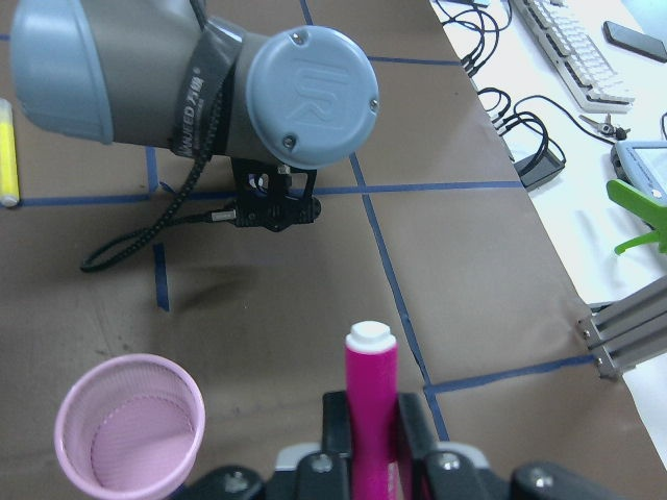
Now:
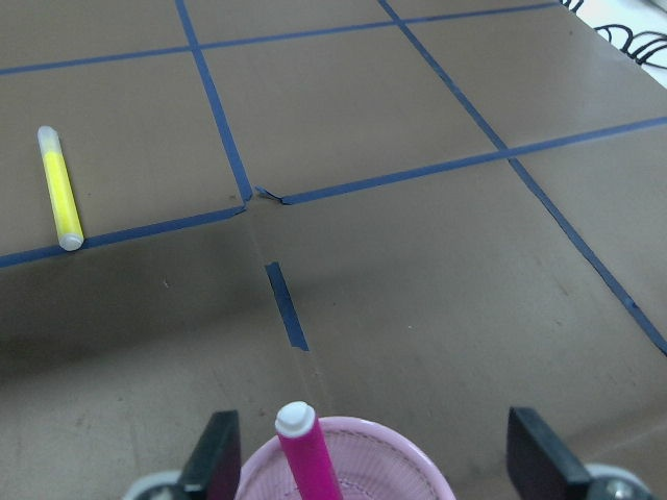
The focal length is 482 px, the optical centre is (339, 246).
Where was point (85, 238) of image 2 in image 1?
[21, 199]
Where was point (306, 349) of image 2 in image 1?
[168, 310]
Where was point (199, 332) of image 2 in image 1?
[93, 285]
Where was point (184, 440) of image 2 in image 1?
[68, 355]
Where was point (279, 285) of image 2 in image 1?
[160, 261]
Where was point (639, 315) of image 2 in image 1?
[408, 325]
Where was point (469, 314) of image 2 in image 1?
[290, 304]
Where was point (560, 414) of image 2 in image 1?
[326, 380]
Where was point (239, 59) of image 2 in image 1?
hidden
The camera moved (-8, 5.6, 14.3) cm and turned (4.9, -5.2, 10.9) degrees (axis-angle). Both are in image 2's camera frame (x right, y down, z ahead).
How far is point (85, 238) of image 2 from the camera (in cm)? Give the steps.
Same point in image 1: (21, 199)
Lens distortion: small
Corrected for the turn = (21, 199) rotated by (-4.9, 5.2, -10.9) degrees = (81, 295)
Shift in y = 295 − 238 = 57 px
Pixels from centre = 295 − 246 = 49 px
Depth = (focal length × move down − pixels from centre × move ahead) ÷ shift = (482 × 5.6 − 49 × 14.3) ÷ 57 = (2699.2 − 700.7) ÷ 57 = 1998.5 ÷ 57 = 35.1 cm
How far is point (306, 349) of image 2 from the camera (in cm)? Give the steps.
Same point in image 1: (168, 310)
Lens distortion: small
Corrected for the turn = (168, 310) rotated by (-4.9, 5.2, -10.9) degrees = (232, 377)
Shift in x = 232 − 306 = -74 px
Pixels from centre = 232 − 339 = -107 px
Depth = (focal length × move right − pixels from centre × move ahead) ÷ shift = (482 × (-8) − (-107) × 14.3) ÷ (-74) = (-3856 − (-1530.1)) ÷ (-74) = -2325.9 ÷ (-74) = 31.4 cm
